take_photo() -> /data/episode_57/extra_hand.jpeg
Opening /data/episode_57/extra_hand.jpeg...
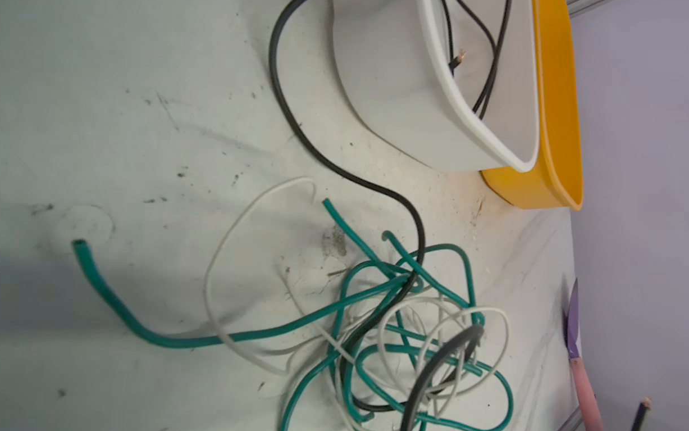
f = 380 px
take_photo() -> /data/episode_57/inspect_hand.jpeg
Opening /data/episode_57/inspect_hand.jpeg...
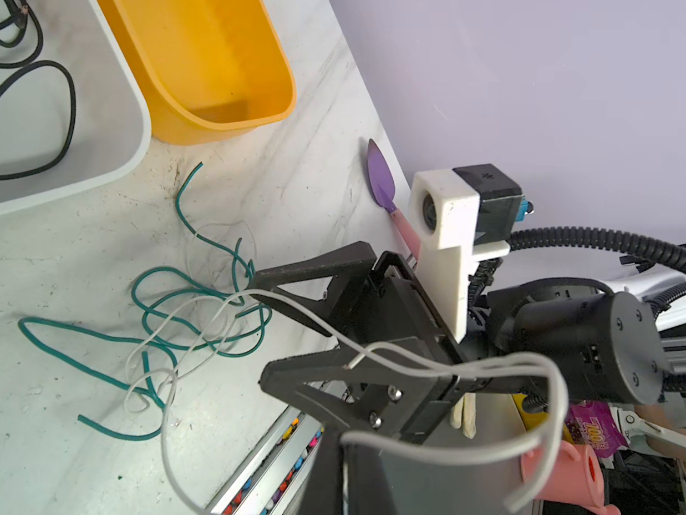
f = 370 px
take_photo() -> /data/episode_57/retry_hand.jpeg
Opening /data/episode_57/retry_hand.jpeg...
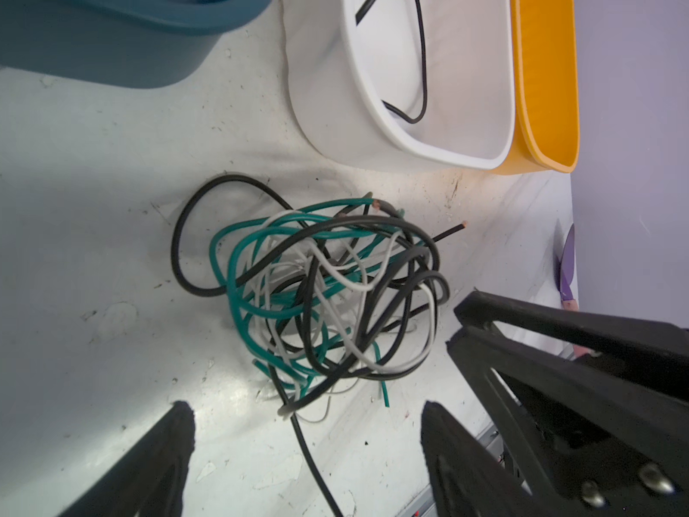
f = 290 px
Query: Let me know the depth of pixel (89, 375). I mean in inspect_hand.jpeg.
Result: 26.5 centimeters
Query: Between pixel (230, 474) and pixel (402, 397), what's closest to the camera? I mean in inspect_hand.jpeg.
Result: pixel (402, 397)
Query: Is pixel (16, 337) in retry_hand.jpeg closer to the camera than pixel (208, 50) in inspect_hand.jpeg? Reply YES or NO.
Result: YES
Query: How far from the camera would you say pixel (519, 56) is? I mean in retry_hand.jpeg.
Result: 22.8 centimeters
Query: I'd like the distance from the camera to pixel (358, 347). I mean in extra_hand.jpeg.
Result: 17.7 centimeters
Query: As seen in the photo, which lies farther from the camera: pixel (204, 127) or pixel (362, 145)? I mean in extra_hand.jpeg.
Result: pixel (362, 145)
